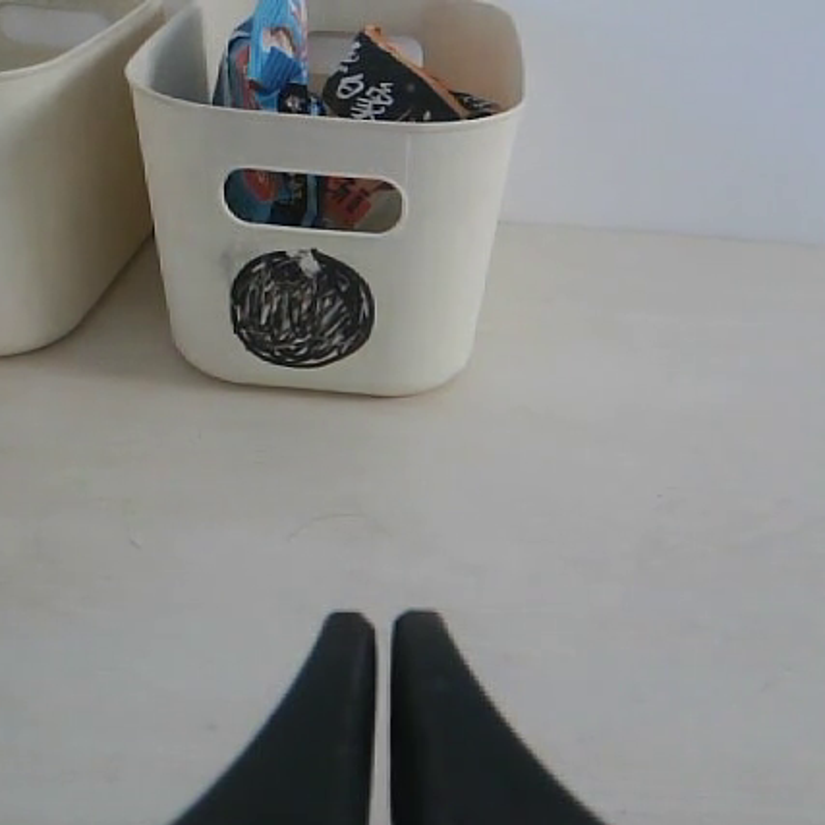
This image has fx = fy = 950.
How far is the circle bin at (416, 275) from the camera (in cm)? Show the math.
Physical size: about 15.6 cm
Edge pixels: (151, 198), (501, 198)
Apparent size = 501 - 151 = 350 px
Depth = focal length * physical size / apparent size = 950 * 15.6 / 350 = 42.3 cm
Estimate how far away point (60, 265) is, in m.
0.478
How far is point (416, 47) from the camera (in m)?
0.591
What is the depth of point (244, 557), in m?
0.381
